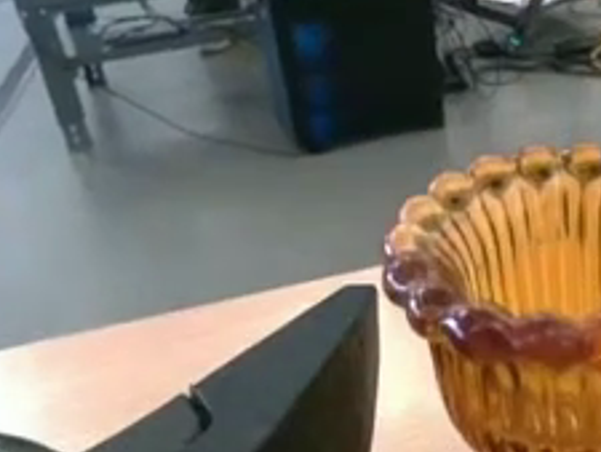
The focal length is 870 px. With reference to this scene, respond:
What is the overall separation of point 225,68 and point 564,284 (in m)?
3.438

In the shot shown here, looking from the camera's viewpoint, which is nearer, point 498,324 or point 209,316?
point 498,324

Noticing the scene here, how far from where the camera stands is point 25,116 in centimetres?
332.2

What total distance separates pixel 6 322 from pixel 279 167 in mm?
864

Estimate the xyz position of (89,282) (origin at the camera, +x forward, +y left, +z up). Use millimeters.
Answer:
(2308, 506, -135)

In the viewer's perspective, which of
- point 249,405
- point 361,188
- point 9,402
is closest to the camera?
point 249,405

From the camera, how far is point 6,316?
224.5 cm

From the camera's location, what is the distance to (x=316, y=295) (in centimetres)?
24.5

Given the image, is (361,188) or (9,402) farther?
(361,188)

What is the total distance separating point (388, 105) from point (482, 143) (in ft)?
1.178

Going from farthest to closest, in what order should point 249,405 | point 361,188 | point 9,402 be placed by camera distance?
point 361,188
point 9,402
point 249,405

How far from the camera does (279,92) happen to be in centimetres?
283.1

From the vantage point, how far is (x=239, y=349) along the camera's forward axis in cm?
23.3

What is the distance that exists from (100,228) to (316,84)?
2.521 ft

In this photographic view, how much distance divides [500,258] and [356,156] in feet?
8.460

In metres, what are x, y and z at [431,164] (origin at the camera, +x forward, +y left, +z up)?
(2.530, -0.389, 0.181)

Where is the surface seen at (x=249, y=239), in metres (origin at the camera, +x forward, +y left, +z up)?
(2.348, 0.121, -0.032)

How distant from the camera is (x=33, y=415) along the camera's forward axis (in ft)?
0.749

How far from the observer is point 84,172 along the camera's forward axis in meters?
2.847

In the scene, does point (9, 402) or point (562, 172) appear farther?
point (9, 402)

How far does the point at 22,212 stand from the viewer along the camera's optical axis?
8.788 ft

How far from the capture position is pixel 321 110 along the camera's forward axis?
279.2 centimetres

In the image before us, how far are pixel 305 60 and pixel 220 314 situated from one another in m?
2.509
